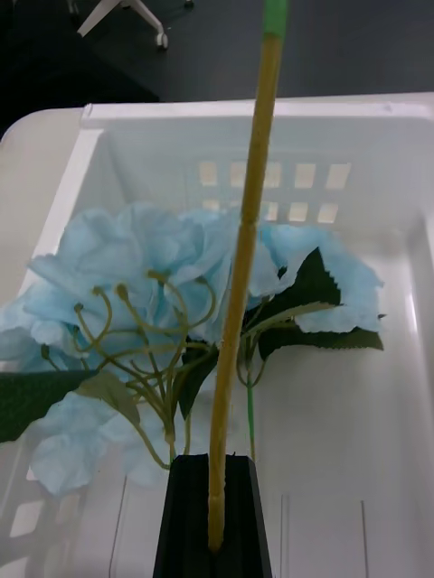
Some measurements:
Determine whether point [383, 18] is located at a distance greater than 100 inches from the camera. Answer: No.
Determine whether point [367, 43] is located at a distance greater than 50 inches from the camera. Answer: Yes.
Determine whether point [296, 476] is located at a distance greater than 20 inches from the camera. Answer: No.
Determine whether point [46, 340] is located at a distance greater than 15 inches from the camera. Answer: No.
Determine whether point [316, 436] is located at a distance greater than 16 inches from the camera. Answer: No.
Determine whether point [33, 25] is located at a distance greater than 10 inches from the camera. Answer: Yes.
Need depth of point [277, 167] from the camera. Use a full sentence. Answer: Point [277, 167] has a depth from the camera of 10.5 inches.
